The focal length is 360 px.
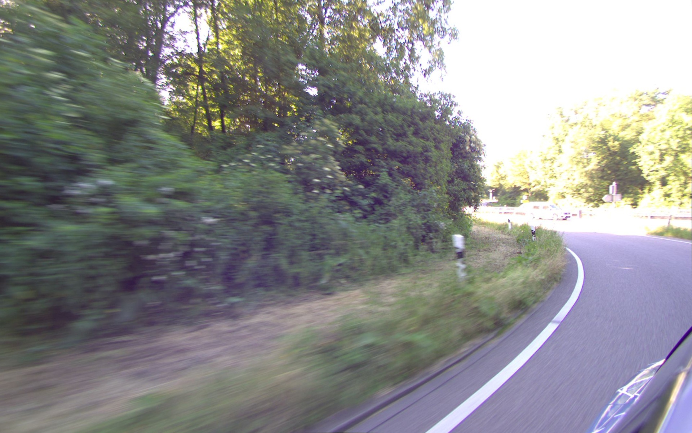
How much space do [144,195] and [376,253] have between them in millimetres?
5498

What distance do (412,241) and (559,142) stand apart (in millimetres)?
73490

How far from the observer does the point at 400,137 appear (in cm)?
1359

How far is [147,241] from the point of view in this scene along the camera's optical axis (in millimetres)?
5214

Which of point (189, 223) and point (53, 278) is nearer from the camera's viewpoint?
point (53, 278)

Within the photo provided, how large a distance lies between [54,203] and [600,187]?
7472cm

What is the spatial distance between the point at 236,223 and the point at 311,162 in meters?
3.62

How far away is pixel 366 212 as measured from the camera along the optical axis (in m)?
11.6

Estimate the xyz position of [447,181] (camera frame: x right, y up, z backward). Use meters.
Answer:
(4.90, 1.38, -16.59)

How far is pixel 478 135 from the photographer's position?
69.7 ft

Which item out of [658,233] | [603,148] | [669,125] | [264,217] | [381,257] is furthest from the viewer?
[603,148]

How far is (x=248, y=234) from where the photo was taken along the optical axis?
736cm

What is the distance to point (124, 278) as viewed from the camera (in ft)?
19.6

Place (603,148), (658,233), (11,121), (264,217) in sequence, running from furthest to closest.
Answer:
(603,148) > (658,233) > (264,217) > (11,121)

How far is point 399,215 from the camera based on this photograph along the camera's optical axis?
10849 millimetres

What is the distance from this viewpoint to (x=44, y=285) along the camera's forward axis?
466 cm

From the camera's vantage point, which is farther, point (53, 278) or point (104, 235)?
point (104, 235)

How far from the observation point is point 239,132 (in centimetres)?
1417

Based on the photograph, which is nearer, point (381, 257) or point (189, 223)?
point (189, 223)

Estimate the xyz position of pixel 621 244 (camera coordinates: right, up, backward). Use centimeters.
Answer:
(1203, -131, -1538)

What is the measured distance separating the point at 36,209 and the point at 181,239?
1845 millimetres

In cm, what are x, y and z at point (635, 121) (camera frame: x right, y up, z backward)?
(5748, 1717, -6989)

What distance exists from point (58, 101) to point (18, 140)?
1.96 meters
